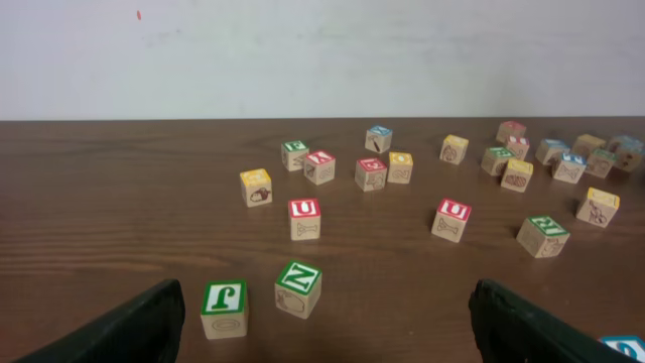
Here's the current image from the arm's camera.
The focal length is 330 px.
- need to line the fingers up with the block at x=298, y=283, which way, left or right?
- left
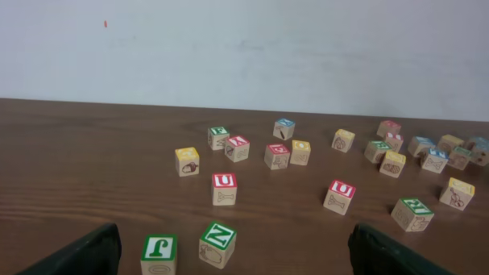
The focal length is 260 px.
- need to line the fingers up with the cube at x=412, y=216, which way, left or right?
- right
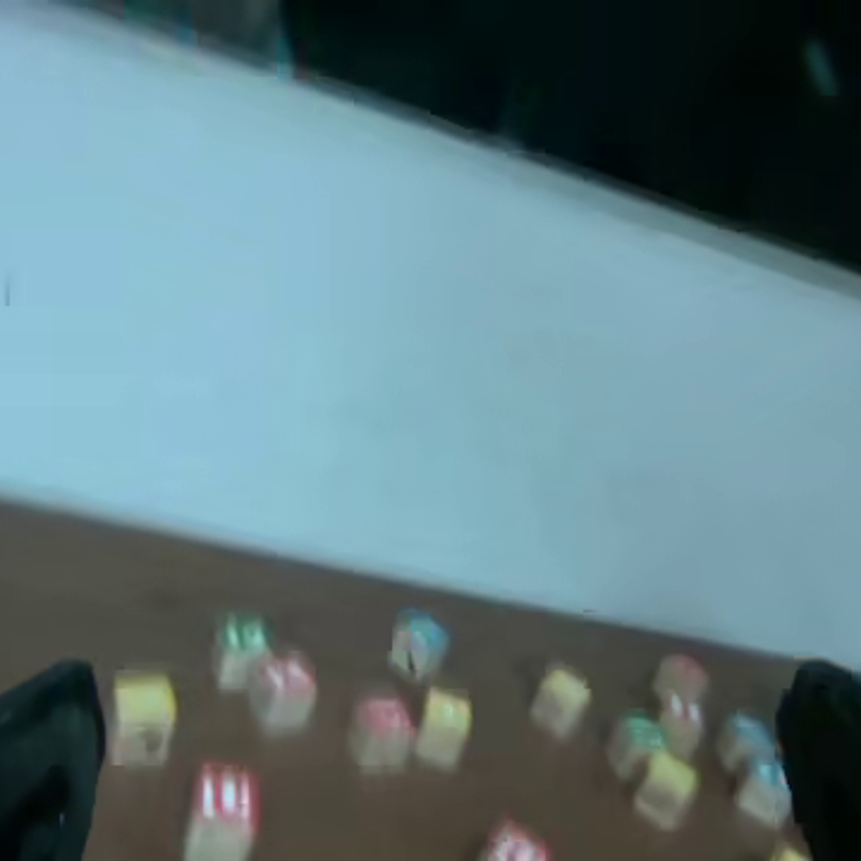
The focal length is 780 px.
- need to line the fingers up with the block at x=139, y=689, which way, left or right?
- left
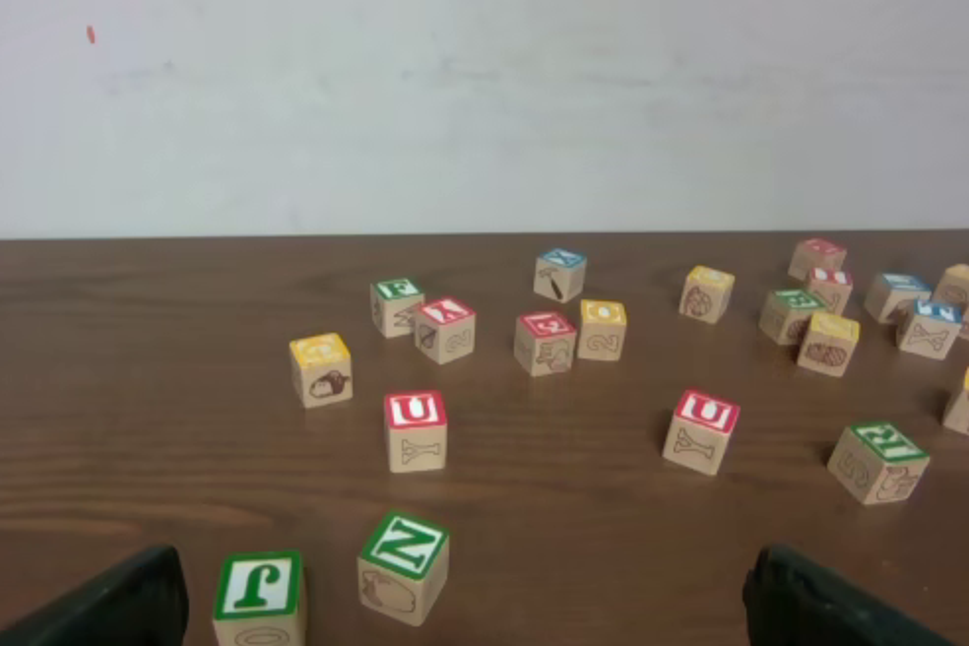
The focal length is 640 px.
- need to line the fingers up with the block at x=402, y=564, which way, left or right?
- left
